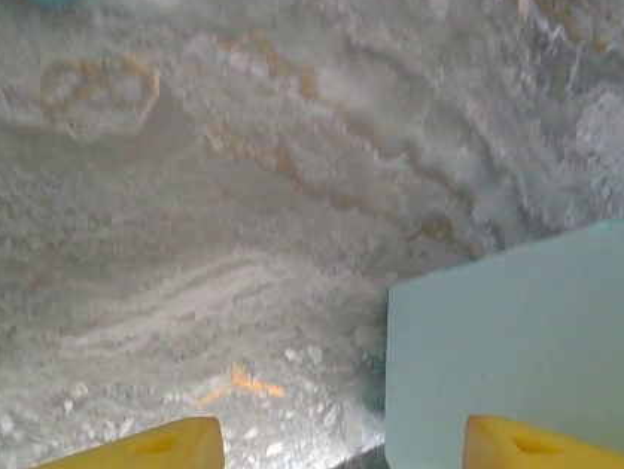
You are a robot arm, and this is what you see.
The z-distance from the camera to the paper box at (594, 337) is 85 millimetres.
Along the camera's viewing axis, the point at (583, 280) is 89 millimetres out.
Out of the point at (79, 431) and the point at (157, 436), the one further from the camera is the point at (79, 431).
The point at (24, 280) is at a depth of 113 millimetres.
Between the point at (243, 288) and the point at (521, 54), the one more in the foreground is the point at (243, 288).
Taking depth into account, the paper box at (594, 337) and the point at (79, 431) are 98 millimetres apart.
